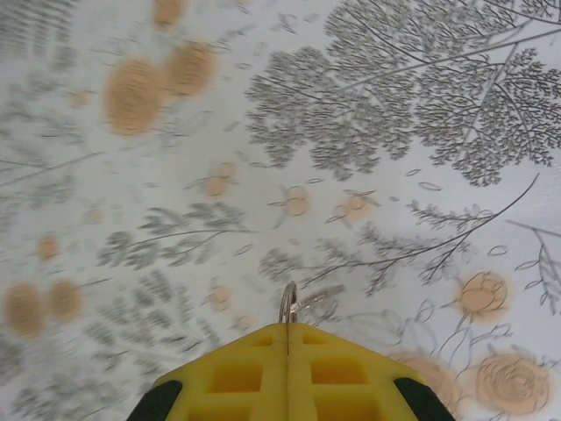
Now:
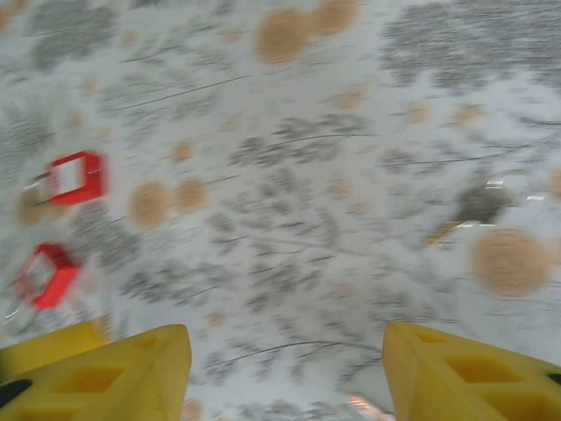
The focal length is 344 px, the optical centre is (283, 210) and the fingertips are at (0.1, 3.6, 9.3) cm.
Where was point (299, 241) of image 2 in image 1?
[184, 358]
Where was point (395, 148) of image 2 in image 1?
[275, 249]
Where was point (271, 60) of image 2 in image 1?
[126, 130]
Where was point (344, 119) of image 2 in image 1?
[215, 210]
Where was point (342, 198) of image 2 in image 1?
[223, 309]
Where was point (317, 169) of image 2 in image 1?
[193, 273]
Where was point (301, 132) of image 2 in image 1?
[169, 227]
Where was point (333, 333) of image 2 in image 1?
out of view
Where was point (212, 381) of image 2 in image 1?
out of view
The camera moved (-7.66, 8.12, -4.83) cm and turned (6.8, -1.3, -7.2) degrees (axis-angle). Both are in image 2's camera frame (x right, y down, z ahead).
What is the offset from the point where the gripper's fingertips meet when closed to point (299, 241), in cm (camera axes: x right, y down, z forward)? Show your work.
In image 1: (184, 358)
Lens distortion: small
Without the rotation = (184, 358) rotated by (-6.8, 1.3, 7.2) degrees = (166, 394)
Disparity in y = 394 - 241 = 153 px
Pixels from centre = 394 - 210 = 184 px
Depth = (focal length * move down - pixels from centre * move ahead) / disparity = (344 * 8.12 - 184 * (-4.83)) / 153 = (2793.28 - (-888.72)) / 153 = 3682 / 153 = 24.1 cm
Right of the camera = (x - centre x) * depth / focal length = (299 - 283) * 24.1 / 344 = 1.1 cm
Down from the camera = (y - centre y) * depth / focal length = (241 - 210) * 24.1 / 344 = 2.2 cm
Offset = (right, down, depth) - fingertips = (1.1, 2.2, 24.1) - (0.1, 3.6, 9.3) = (1.0, -1.4, 14.8) cm
Between the fingers? no
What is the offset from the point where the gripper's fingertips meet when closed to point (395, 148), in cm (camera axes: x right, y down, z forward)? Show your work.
In image 1: (275, 249)
Lens distortion: small
Without the rotation = (275, 249) rotated by (-6.8, 1.3, 7.2) degrees = (275, 290)
Disparity in y = 290 - 148 = 142 px
Pixels from centre = 290 - 210 = 80 px
Depth = (focal length * move down - pixels from centre * move ahead) / disparity = (344 * 8.12 - 80 * (-4.83)) / 142 = (2793.28 - (-386.4)) / 142 = 3179.68 / 142 = 22.4 cm
Right of the camera = (x - centre x) * depth / focal length = (395 - 283) * 22.4 / 344 = 7.3 cm
Down from the camera = (y - centre y) * depth / focal length = (148 - 210) * 22.4 / 344 = -4.0 cm
Offset = (right, down, depth) - fingertips = (7.3, -4.0, 22.4) - (0.1, 3.6, 9.3) = (7.2, -7.6, 13.1) cm
Between the fingers? no
